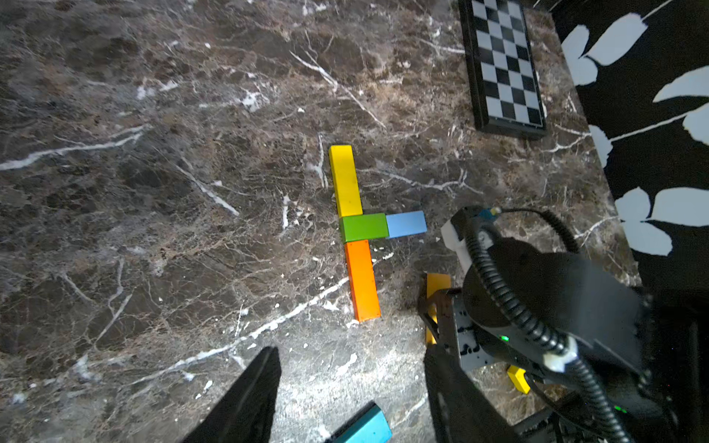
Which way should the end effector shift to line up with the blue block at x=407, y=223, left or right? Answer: right
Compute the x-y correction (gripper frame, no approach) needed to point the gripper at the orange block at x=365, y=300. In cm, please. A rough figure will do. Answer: right 2 cm; down 13 cm
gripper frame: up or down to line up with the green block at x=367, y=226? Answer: down
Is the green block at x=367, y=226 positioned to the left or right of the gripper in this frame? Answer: right
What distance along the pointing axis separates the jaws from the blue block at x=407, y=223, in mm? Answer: 236 mm
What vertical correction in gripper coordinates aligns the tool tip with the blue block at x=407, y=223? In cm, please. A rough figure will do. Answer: down 7 cm
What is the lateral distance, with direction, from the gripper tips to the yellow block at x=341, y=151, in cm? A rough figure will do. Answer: left 1 cm
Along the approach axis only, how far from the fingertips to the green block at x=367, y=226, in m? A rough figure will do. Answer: 0.22 m
